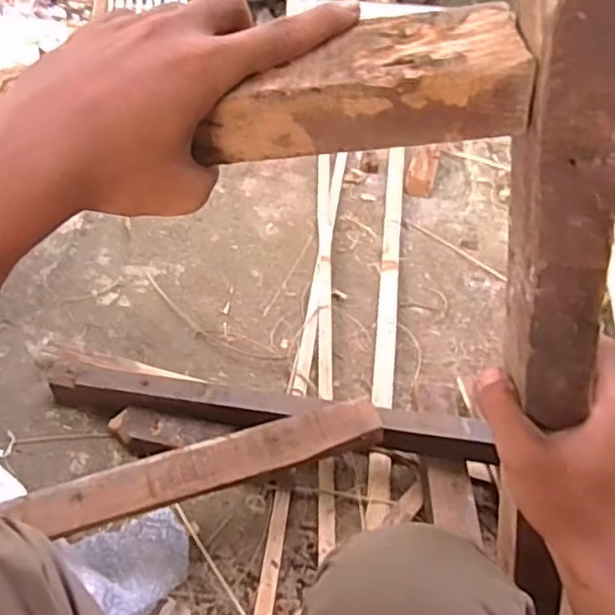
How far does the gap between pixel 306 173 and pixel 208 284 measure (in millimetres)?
416

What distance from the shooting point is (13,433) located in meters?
0.987

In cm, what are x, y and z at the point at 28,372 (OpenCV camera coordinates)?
(-50.0, 11.1, 108.2)

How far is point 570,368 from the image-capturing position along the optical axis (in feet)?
1.186

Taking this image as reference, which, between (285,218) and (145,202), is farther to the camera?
(285,218)

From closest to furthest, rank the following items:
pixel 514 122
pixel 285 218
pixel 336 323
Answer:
1. pixel 514 122
2. pixel 336 323
3. pixel 285 218

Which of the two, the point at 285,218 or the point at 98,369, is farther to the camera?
the point at 285,218

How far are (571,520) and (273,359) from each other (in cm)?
78.9

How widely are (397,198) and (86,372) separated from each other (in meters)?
0.801

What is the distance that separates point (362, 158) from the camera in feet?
4.992

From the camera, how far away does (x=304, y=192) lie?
1461mm

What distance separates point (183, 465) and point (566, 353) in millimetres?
578

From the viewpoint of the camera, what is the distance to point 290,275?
1269mm

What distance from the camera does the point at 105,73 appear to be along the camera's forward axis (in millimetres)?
239

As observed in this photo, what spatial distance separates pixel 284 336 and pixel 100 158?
0.934m

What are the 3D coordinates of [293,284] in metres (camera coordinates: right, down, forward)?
(-0.039, -0.053, 1.257)

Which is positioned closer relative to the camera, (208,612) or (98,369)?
(208,612)

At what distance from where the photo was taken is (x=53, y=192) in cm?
23.1

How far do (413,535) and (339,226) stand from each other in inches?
41.86

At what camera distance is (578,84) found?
0.266 meters

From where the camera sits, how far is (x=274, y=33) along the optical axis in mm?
265

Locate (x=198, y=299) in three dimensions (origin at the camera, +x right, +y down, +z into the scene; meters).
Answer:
(-0.220, -0.022, 1.216)

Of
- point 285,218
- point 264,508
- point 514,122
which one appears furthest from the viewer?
point 285,218
